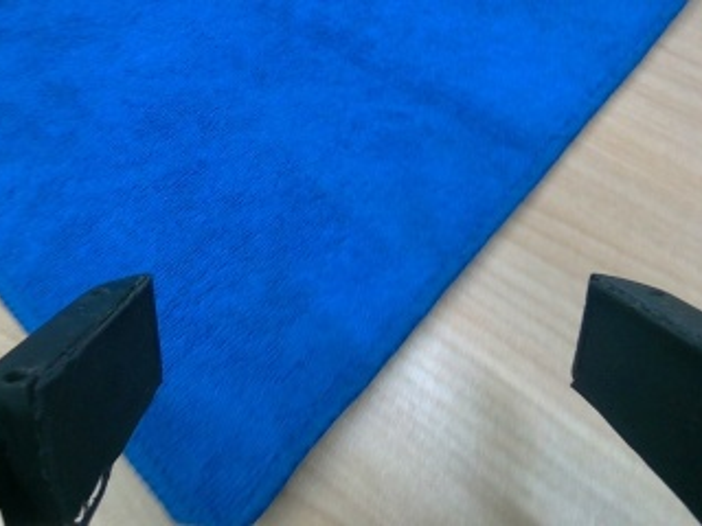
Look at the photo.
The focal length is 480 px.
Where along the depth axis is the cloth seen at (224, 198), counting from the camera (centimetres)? Roughly 16.0 centimetres.
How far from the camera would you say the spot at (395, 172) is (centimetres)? That's 16.4 centimetres.
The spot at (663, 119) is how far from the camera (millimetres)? The depth is 175 millimetres.
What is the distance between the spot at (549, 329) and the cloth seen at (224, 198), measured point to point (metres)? Just about 0.110 metres.
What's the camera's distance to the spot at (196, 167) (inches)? I'd say 6.5 inches.
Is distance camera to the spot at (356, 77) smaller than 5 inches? no
